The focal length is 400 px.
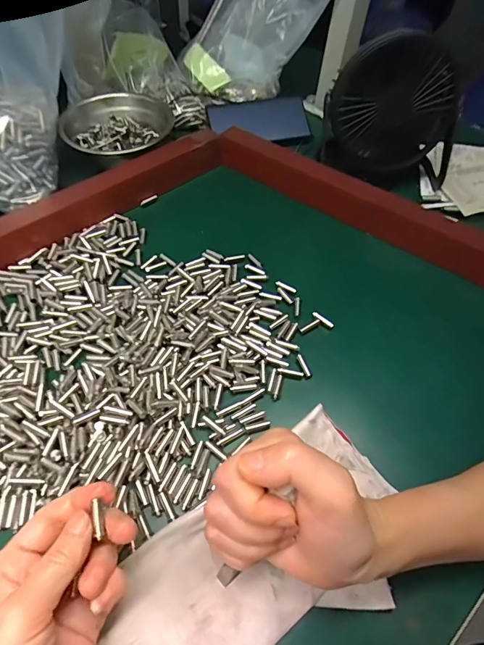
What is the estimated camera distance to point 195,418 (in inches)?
11.80

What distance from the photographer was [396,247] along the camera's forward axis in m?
0.41

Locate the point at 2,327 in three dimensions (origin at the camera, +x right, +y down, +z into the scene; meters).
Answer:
(-0.205, 0.004, 0.346)

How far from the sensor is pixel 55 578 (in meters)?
0.19

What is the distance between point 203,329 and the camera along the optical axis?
340 mm

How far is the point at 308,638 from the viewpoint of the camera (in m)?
0.23

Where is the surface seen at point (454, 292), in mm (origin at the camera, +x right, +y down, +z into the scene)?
(209, -30, 398)

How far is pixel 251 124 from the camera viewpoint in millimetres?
541

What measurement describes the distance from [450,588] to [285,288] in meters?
0.25

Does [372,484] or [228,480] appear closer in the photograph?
[228,480]

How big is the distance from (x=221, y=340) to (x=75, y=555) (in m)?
0.18

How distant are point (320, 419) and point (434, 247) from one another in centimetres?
21.3

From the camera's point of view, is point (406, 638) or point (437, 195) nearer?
point (406, 638)

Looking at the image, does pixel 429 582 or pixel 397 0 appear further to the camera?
pixel 397 0

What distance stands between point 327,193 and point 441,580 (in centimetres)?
35.1

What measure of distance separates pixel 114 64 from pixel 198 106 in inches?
4.35

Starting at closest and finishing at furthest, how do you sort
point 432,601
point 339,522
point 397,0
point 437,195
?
point 339,522 < point 432,601 < point 437,195 < point 397,0

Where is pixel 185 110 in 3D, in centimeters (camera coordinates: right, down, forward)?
(-7.3, -27.0, 51.6)

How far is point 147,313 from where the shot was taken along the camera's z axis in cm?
34.9

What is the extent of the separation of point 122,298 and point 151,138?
8.63 inches

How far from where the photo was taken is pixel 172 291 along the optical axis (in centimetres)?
36.6

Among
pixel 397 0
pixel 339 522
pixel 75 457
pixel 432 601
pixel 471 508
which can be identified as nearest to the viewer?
pixel 339 522

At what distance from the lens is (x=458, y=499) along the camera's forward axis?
0.700 feet
